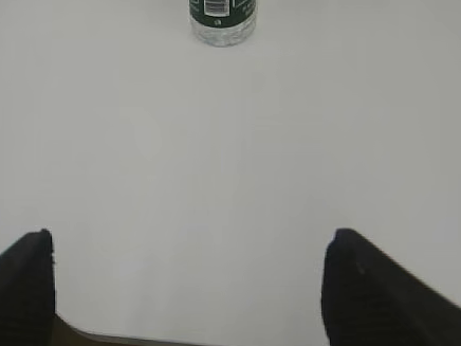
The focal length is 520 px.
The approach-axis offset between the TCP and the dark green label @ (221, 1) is 13.4 in.
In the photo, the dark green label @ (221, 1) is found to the right of the gripper.
